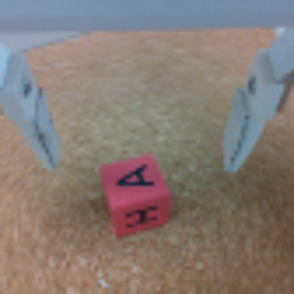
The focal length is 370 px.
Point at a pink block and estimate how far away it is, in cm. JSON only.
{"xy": [134, 194], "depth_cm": 20.2}
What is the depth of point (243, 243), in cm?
22.4
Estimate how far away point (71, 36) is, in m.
0.379
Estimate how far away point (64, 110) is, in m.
0.302
